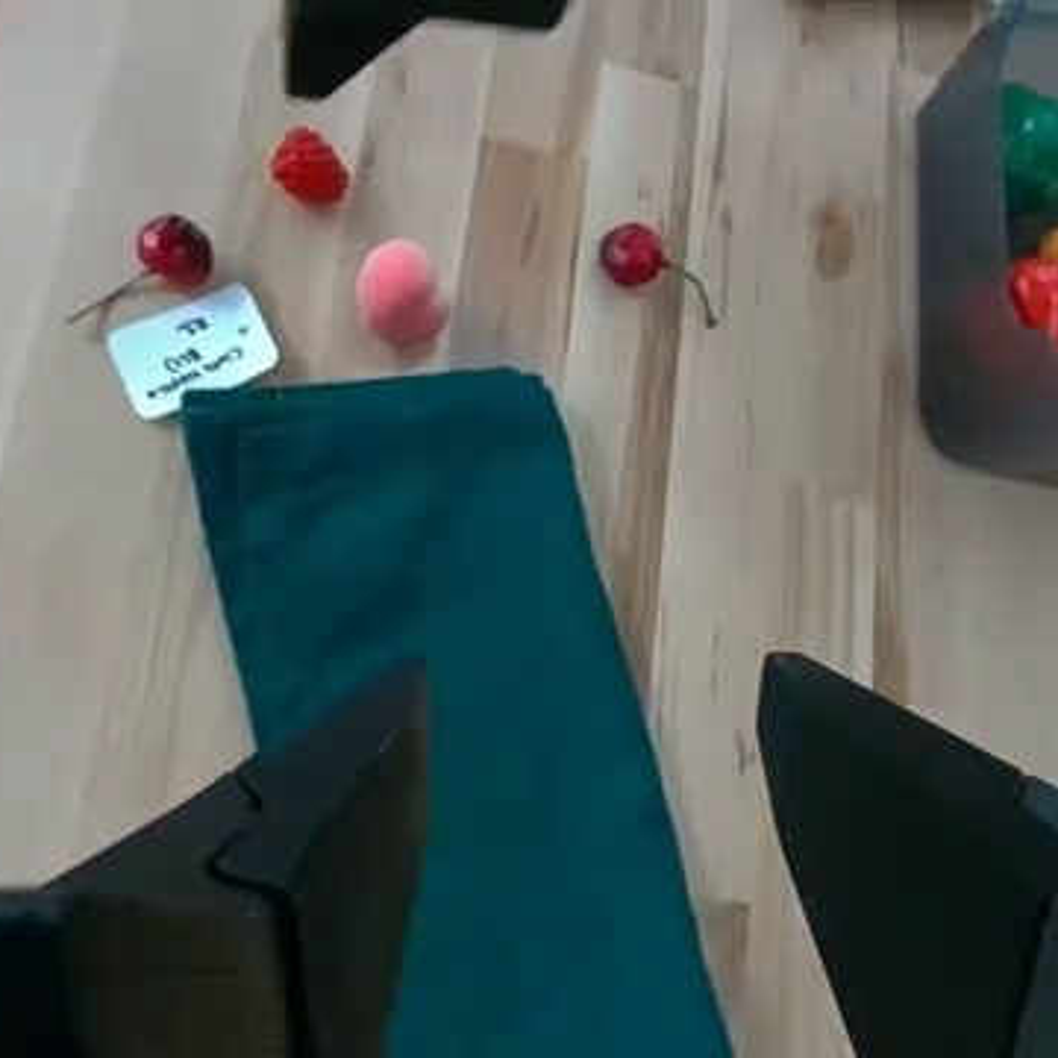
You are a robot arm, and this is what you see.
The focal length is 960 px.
### Actual length of the small white label located at <204, 348>, please. [inches]
2.0

